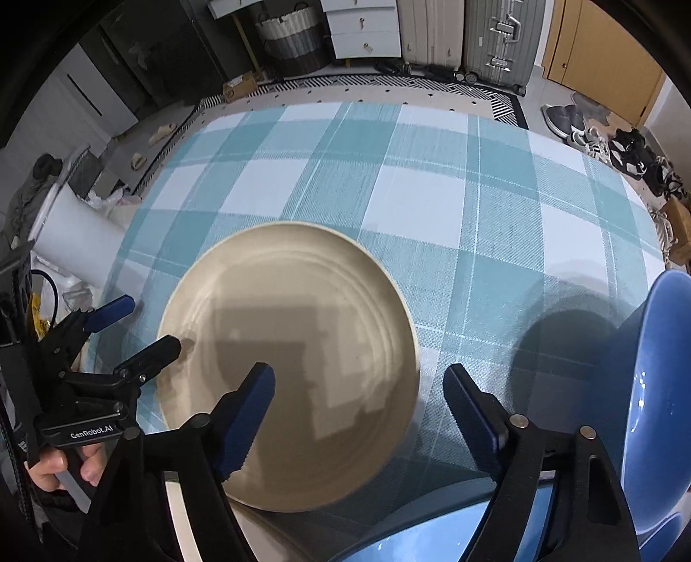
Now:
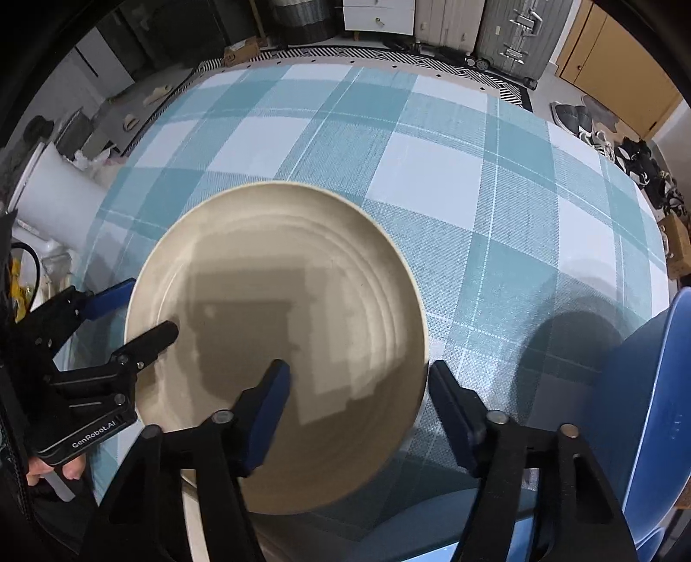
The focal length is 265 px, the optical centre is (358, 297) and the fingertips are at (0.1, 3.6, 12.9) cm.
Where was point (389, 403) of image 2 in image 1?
[389, 410]
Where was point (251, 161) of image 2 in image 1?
[258, 203]
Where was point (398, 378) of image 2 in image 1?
[396, 389]
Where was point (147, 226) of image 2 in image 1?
[169, 265]
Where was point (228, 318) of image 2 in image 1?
[249, 341]
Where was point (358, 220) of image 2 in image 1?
[354, 251]
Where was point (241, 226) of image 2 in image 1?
[255, 262]
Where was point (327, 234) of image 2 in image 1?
[328, 264]
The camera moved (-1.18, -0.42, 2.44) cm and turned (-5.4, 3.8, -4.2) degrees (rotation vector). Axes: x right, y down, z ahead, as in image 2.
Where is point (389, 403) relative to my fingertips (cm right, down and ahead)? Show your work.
Match in image 1: (389, 410)
Lens distortion: small
Without the rotation = (389, 410) rotated by (5.4, -3.8, 4.2) degrees = (363, 382)
Disparity in x = 363 - 389 = -26 px
Pixels from centre = 363 - 358 = 5 px
Depth = (focal length * move right - pixels from centre * move ahead) / disparity = (265 * (-1.18) - 5 * 2.44) / (-26) = (-312.7 - 12.2) / (-26) = -324.9 / (-26) = 12.5 cm
Right of the camera: about 1.6 cm
Down from the camera: about 5.3 cm
Offset = (right, down, depth) - fingertips = (1.6, 5.3, 12.5) - (0.1, 3.6, 12.9) = (1.5, 1.7, -0.4) cm
If I closed now, would that point be between the fingertips? maybe
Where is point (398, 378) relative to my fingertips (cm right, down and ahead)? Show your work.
Match in image 1: (396, 389)
Lens distortion: small
Without the rotation = (396, 389) rotated by (5.4, -3.8, 4.2) degrees = (372, 363)
Disparity in x = 372 - 398 = -26 px
Pixels from centre = 372 - 358 = 14 px
Depth = (focal length * move right - pixels from centre * move ahead) / disparity = (265 * (-1.18) - 14 * 2.44) / (-26) = (-312.7 - 34.16) / (-26) = -346.86 / (-26) = 13.3 cm
Right of the camera: about 2.1 cm
Down from the camera: about 4.2 cm
Offset = (right, down, depth) - fingertips = (2.1, 4.2, 13.3) - (0.1, 3.6, 12.9) = (2.0, 0.6, 0.4) cm
If I closed now, would that point be between the fingertips? maybe
